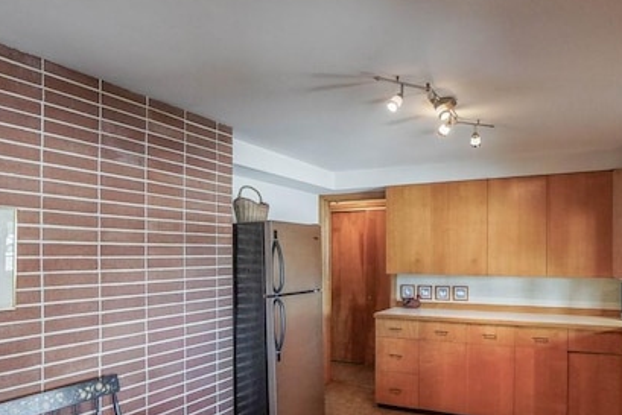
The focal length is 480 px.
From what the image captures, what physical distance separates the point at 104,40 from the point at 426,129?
2.15 m

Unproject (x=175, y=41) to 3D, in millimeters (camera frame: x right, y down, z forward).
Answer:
(-559, -674, 2047)

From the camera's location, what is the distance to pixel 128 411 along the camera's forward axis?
2461mm

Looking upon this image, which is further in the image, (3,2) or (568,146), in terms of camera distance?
(568,146)

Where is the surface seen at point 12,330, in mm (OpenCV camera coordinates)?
(-1255, 521, 1960)

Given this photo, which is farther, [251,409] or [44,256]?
[251,409]

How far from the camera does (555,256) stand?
163 inches

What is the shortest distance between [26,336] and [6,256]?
36cm

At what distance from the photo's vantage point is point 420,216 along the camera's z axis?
4.66 metres

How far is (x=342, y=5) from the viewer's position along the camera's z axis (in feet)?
5.70

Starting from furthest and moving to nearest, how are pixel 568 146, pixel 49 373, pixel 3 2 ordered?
pixel 568 146, pixel 49 373, pixel 3 2

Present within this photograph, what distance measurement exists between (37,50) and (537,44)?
2117 millimetres

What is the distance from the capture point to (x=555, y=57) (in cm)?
219

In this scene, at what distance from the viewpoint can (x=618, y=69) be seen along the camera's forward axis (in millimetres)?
2337

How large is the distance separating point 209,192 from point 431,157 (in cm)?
213

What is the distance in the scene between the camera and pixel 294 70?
7.68 feet

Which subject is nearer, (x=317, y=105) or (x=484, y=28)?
(x=484, y=28)

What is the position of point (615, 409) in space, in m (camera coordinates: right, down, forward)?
(2.27, 1.51, 3.53)

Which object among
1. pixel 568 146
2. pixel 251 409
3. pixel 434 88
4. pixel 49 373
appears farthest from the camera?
pixel 568 146

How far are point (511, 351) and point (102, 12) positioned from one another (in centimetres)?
370

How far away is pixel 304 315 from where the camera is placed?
3.49 m

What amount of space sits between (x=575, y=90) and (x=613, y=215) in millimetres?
1660

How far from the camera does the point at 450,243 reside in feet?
14.8
